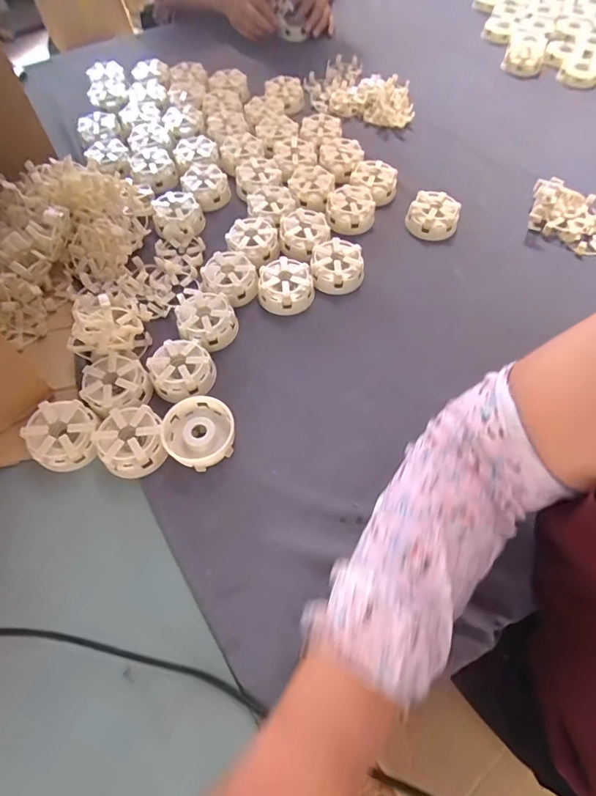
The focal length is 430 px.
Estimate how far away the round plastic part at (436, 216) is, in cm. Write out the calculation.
Opposite edges: (405, 216), (460, 216)
Physical span ≈ 7.3 cm
Apparent span = 460 - 405 = 55 px
Depth = focal length · physical span / apparent span = 430 · 7.3 / 55 = 57.1 cm
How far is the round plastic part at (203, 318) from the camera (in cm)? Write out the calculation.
Opposite edges: (176, 322), (238, 322)
Physical span ≈ 7.0 cm
Apparent span = 238 - 176 = 62 px
Depth = focal length · physical span / apparent span = 430 · 7.0 / 62 = 48.5 cm
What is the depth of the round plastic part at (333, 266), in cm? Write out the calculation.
Opposite edges: (336, 237), (336, 295)
Physical span ≈ 7.2 cm
Apparent span = 295 - 237 = 58 px
Depth = focal length · physical span / apparent span = 430 · 7.2 / 58 = 53.4 cm
